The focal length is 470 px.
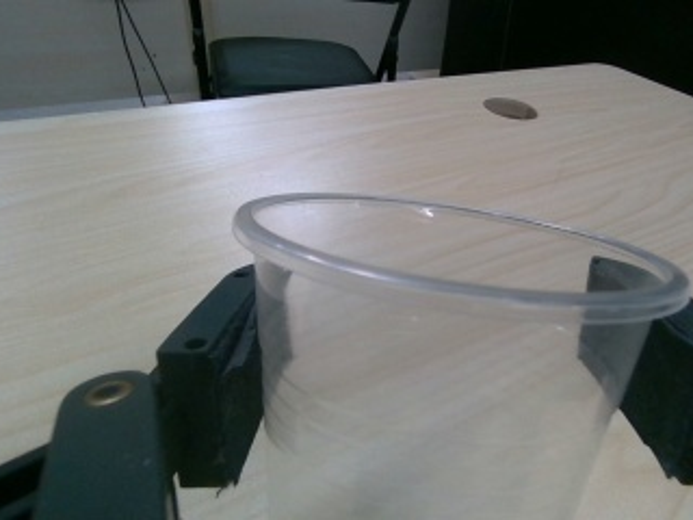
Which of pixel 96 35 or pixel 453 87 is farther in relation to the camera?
pixel 96 35

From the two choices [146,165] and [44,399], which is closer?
[44,399]

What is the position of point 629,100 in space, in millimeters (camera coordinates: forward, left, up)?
(455, -290, 164)

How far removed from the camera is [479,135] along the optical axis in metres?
0.358

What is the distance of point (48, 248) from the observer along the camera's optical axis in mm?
227

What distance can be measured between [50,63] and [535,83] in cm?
119.4

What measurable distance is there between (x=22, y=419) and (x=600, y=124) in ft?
1.446

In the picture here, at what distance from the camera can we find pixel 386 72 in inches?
44.95

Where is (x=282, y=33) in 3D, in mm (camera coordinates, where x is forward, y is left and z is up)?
(1376, 182, 654)

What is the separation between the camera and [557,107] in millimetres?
423

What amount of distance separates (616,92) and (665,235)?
0.277 meters

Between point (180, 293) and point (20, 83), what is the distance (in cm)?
129.6

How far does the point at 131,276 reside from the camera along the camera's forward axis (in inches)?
8.48

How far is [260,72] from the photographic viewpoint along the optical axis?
42.90 inches

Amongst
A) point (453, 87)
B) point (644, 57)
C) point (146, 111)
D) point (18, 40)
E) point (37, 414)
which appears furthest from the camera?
point (18, 40)

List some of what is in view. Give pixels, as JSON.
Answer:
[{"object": "single clear plastic cup", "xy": [438, 358]}]

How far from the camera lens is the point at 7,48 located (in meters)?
1.154

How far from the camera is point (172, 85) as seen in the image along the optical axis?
130.4 centimetres
